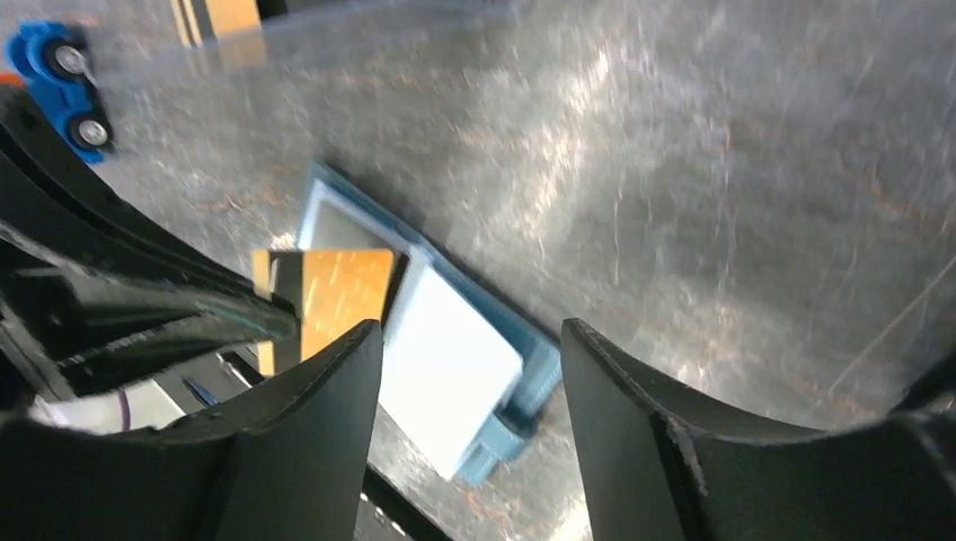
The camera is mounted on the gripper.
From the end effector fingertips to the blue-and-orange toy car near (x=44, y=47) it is 37.6cm.
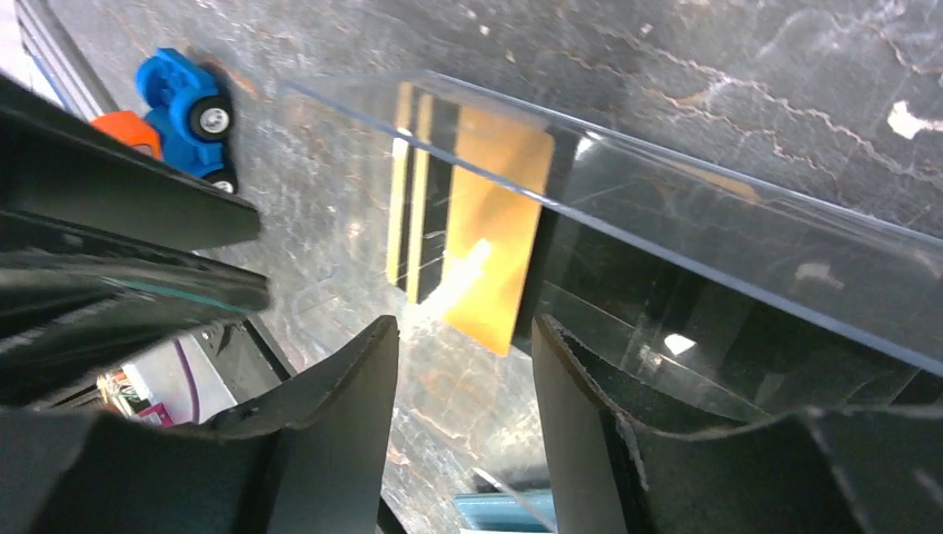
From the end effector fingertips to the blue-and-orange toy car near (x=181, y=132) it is 22.9cm.
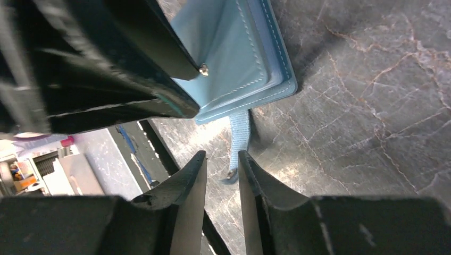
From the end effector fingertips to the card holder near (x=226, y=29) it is 7.5cm.
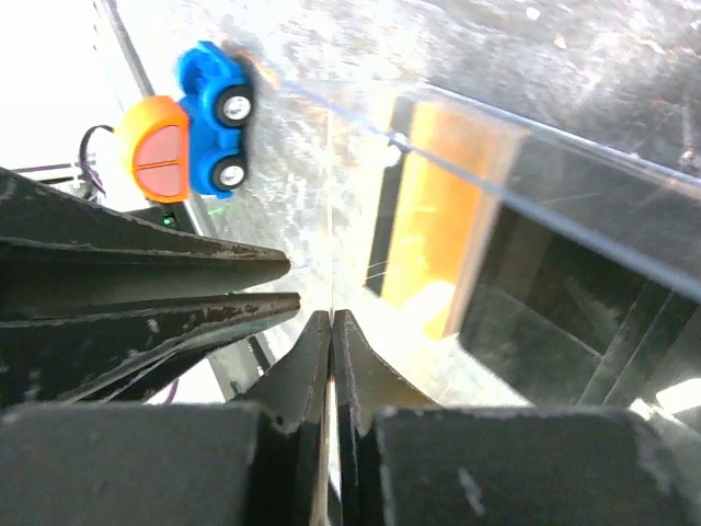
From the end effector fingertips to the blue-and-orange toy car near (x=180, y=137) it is 20.4cm.
